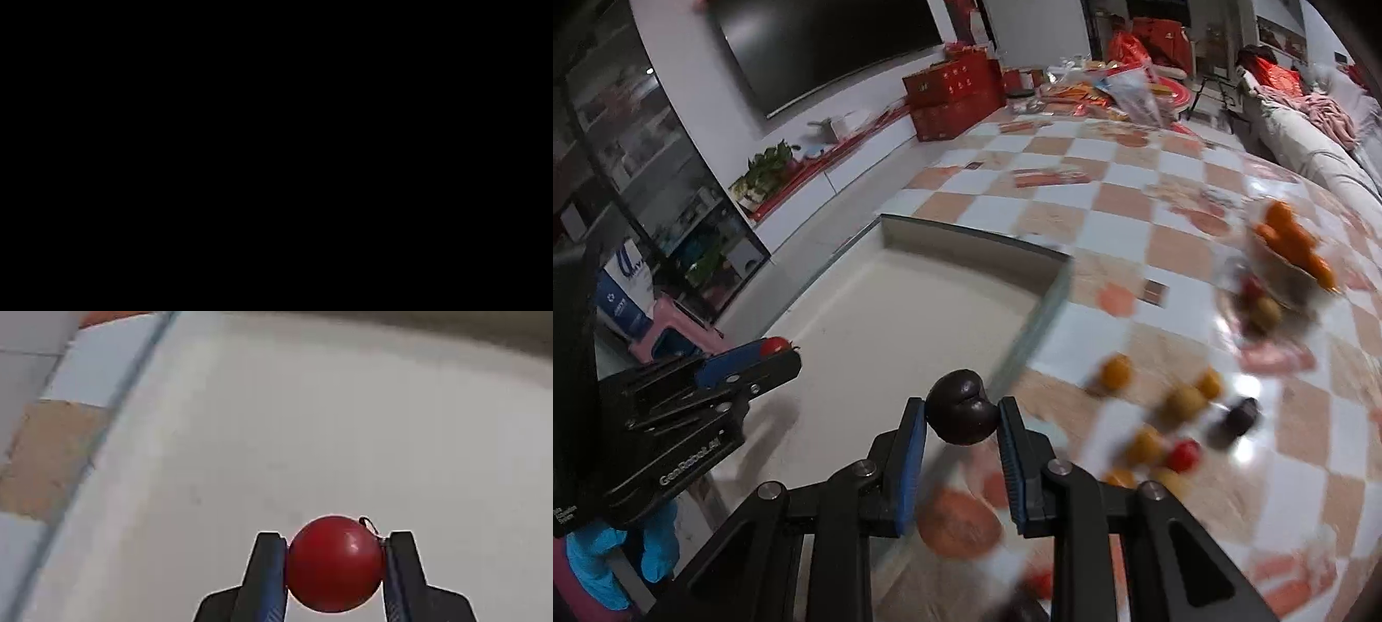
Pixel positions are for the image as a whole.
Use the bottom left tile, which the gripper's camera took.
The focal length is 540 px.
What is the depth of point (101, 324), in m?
0.268
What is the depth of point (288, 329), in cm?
26.4
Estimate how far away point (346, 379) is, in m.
0.244
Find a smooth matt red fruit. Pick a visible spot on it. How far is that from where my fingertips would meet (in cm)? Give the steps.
Where the fingertips would meet: pixel (335, 550), depth ≈ 13.1 cm
Smooth matt red fruit: pixel (335, 575), depth ≈ 11.0 cm
Forward = object depth − fingertip depth = 11.0 − 13.1 = -2.1 cm
Right of the fingertips ≈ 0.0 cm
Down from the fingertips ≈ 0.0 cm
Straight-line distance = √(forward² + right² + down²) = √((-2.1)² + 0.0² + 0.0²) = 2.1 cm
